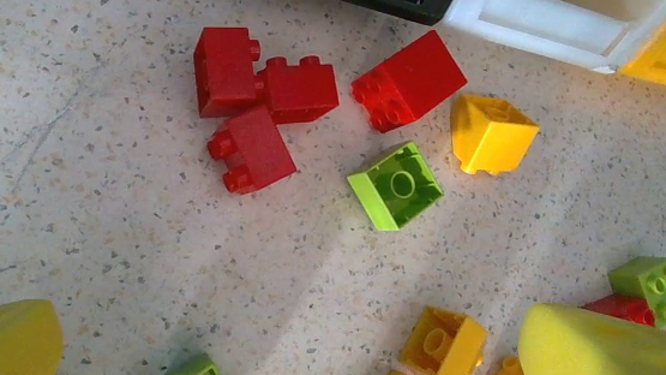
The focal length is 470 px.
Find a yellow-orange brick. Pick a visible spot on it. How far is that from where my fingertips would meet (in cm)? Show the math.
Where the fingertips would meet: at (288, 326), depth ≈ 9.3 cm
Yellow-orange brick: at (492, 134), depth ≈ 23.5 cm
Ahead = object depth − fingertip depth = 23.5 − 9.3 = 14.2 cm
Right of the fingertips ≈ 10.5 cm
Down from the fingertips ≈ -4.5 cm
Distance = √(ahead² + right² + down²) = √(14.2² + 10.5² + (-4.5)²) = 18.2 cm
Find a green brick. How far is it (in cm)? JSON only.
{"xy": [396, 185], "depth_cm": 22.6}
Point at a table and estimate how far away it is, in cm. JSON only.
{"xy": [42, 107], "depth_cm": 19.7}
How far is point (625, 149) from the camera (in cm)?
30.1
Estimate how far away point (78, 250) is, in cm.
19.3
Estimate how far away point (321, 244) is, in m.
0.23
